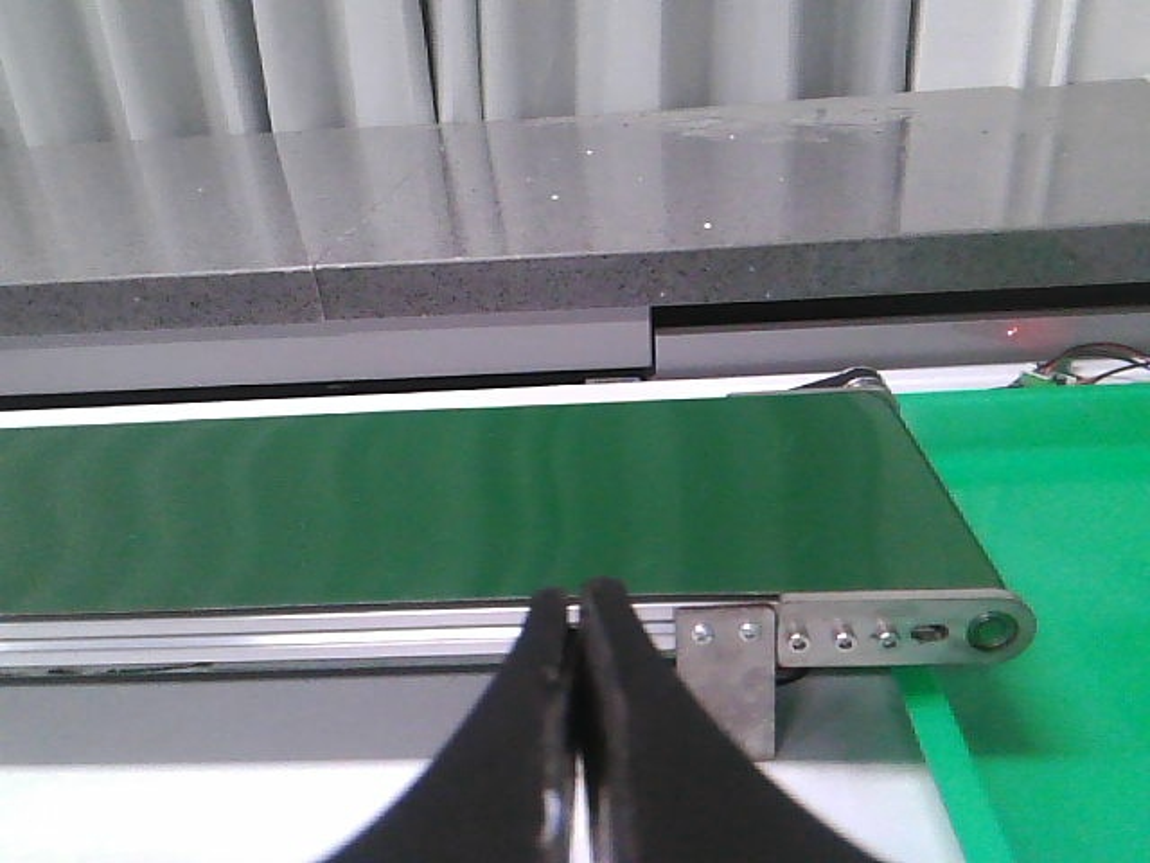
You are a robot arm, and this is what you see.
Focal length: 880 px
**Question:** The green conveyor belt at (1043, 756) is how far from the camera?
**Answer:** ~306 millimetres.

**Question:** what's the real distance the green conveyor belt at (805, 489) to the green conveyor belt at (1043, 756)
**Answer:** ~119 millimetres.

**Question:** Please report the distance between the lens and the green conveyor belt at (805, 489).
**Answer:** ~346 millimetres.

